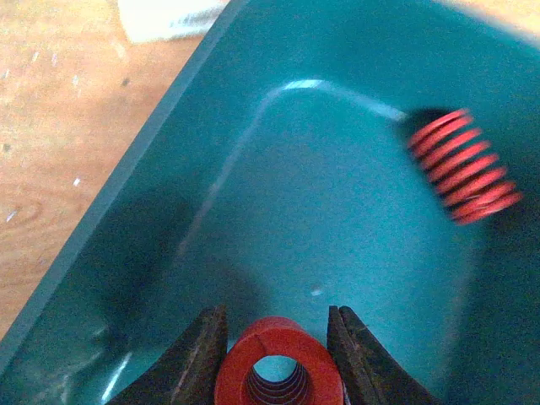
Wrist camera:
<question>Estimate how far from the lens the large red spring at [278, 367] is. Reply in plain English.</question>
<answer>In camera coordinates, the large red spring at [278, 367] has a depth of 14.7 centimeters.</answer>
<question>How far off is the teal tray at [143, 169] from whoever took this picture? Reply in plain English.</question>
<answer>The photo places the teal tray at [143, 169] at a depth of 10.7 centimeters.</answer>
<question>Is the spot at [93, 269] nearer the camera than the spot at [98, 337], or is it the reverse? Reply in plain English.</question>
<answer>In this photo, of the spot at [93, 269] and the spot at [98, 337], the one closer to the camera is the spot at [93, 269].</answer>
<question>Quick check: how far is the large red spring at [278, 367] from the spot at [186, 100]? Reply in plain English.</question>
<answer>The Euclidean distance from the large red spring at [278, 367] to the spot at [186, 100] measures 11.8 centimeters.</answer>
